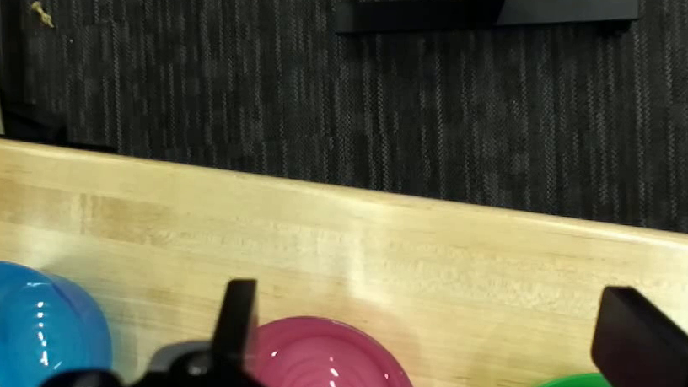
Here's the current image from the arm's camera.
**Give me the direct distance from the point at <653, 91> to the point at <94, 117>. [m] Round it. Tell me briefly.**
Straight line: 1.2m.

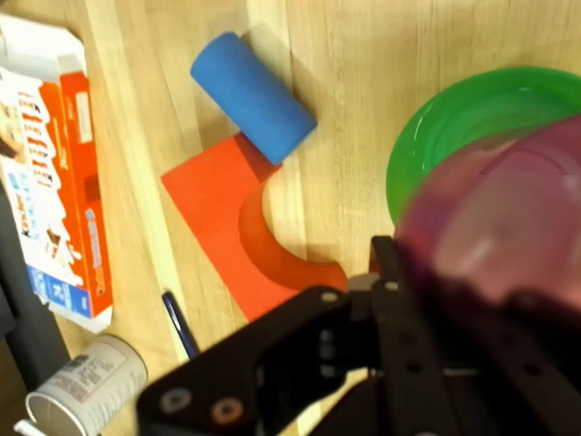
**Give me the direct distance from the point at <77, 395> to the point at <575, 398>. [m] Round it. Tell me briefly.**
Straight line: 0.5m.

